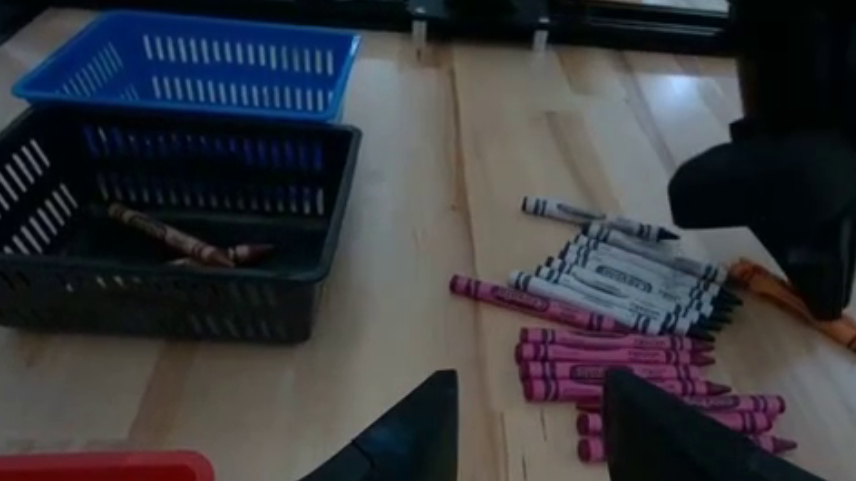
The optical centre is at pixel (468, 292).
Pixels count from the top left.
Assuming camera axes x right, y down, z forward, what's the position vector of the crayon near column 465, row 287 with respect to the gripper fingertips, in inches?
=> (-0.6, -0.8, 6.9)
